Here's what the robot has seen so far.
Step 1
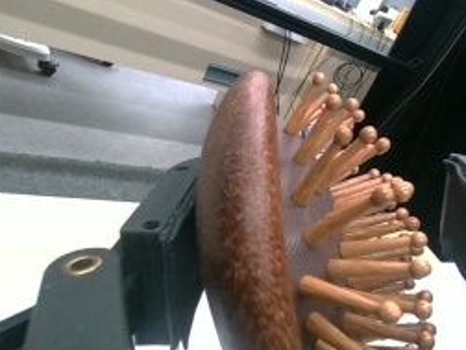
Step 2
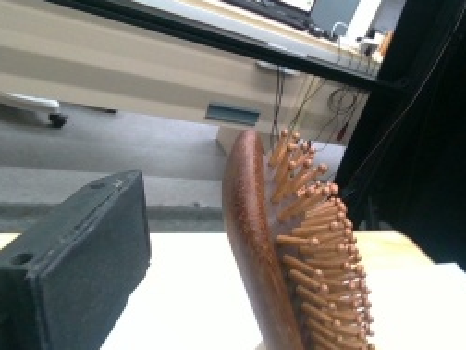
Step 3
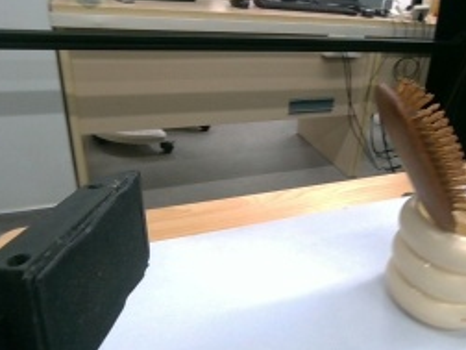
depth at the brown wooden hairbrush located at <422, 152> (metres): 0.27
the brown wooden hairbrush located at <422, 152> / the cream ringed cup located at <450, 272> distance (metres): 0.12
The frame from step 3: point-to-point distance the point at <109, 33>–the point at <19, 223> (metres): 0.81
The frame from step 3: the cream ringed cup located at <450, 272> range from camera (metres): 0.32
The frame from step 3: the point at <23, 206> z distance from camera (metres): 1.48
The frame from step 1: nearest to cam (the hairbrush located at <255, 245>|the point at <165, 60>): hairbrush located at <255, 245>
